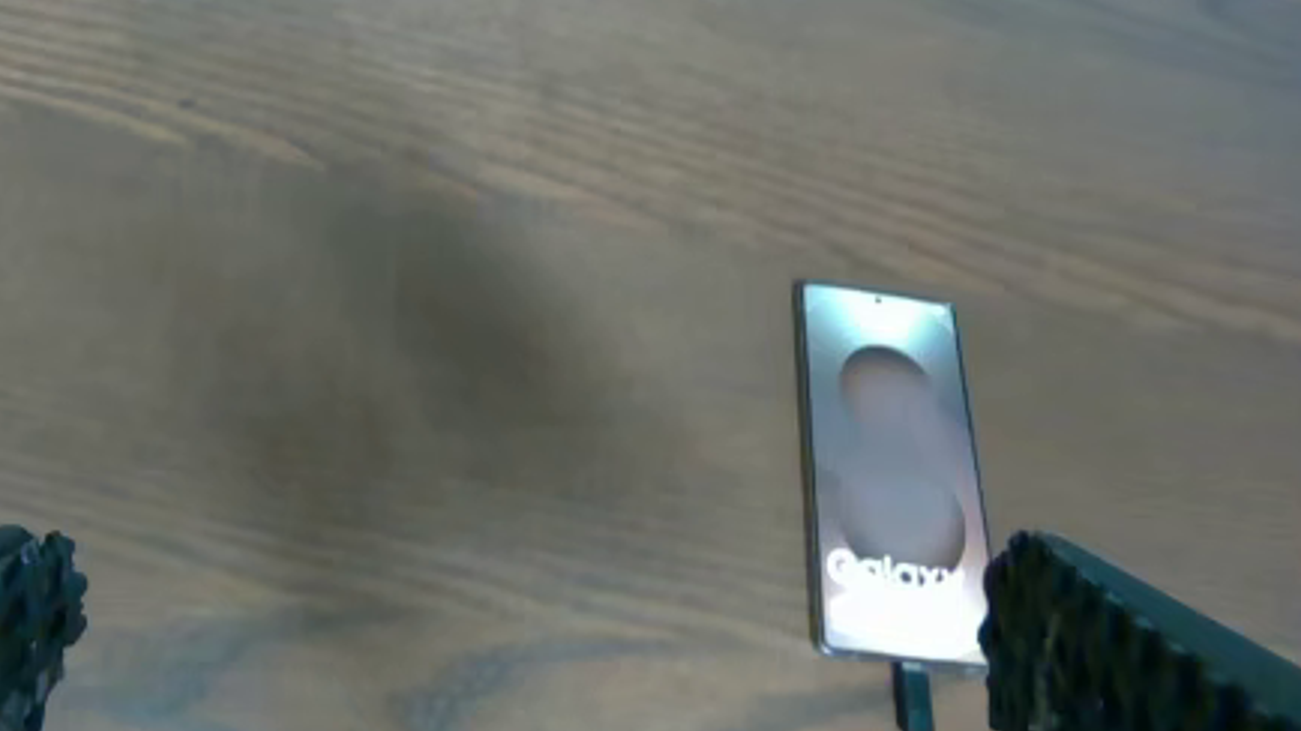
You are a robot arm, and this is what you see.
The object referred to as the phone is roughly 157 mm long.
